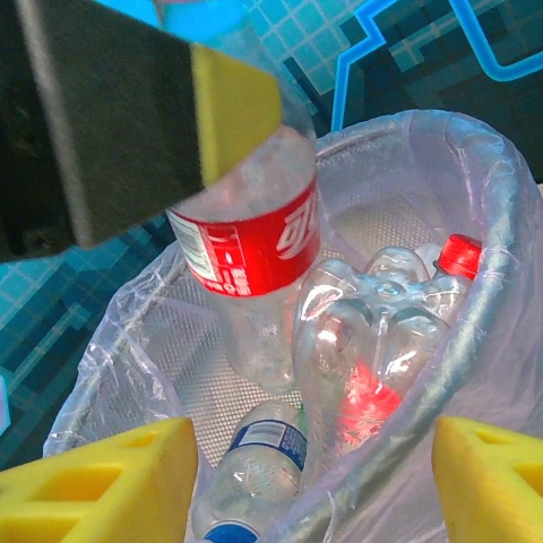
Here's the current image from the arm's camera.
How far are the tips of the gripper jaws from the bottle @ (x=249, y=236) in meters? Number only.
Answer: 0.087
